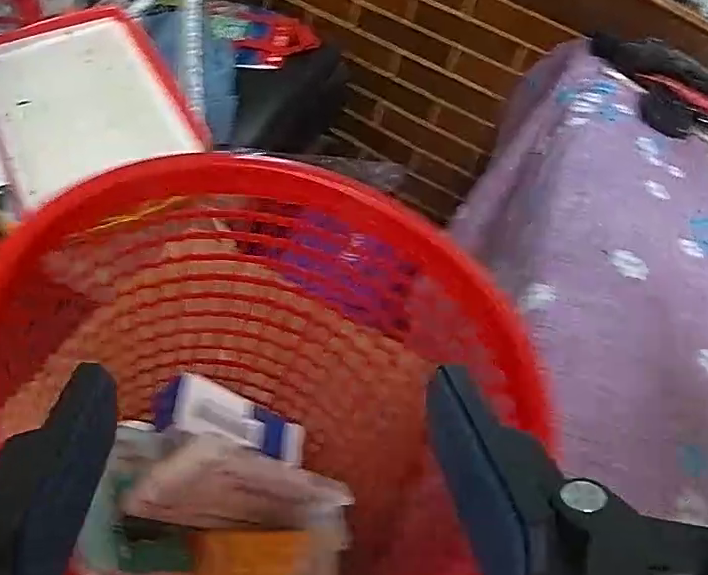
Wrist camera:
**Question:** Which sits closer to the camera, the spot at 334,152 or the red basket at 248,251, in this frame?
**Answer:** The red basket at 248,251

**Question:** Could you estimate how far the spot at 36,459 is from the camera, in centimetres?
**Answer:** 8.4 centimetres

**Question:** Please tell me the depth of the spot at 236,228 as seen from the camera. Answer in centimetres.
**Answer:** 27.7 centimetres

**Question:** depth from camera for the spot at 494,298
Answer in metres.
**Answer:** 0.248 metres

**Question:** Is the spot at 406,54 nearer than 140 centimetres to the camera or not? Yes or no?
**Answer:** Yes

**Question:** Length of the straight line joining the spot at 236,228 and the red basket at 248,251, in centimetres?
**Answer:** 1.4 centimetres

